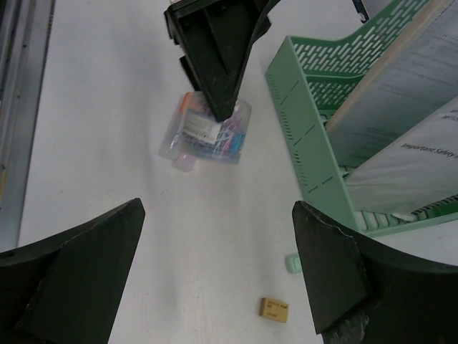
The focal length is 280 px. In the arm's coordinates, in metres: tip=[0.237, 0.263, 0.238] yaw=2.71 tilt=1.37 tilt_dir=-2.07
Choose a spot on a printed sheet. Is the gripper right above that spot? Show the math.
Printed sheet: at (422, 150)
Where the gripper would land: (166, 268)
Gap right in the picture ≈ 0.255 m
Gap up in the picture ≈ 0.118 m
Picture right, in the arm's axes = (cos(yaw), sin(yaw)) = (cos(2.71), sin(2.71)) = (-0.908, 0.418)
Picture up, in the arm's axes = (-sin(yaw), cos(yaw)) = (-0.418, -0.908)
Move = gap right * picture right + gap up * picture up = 0.255 * (-0.908, 0.418) + 0.118 * (-0.418, -0.908) = (-0.281, -0.001) m
Target = tip + move = (0.237, 0.263) + (-0.281, -0.001) = (-0.044, 0.262) m
Length of the move = sqrt((-0.281)^2 + (-0.001)^2) = 0.281 m
Lined up (within 0.02 m)? 0.281 >= 0.02, so no
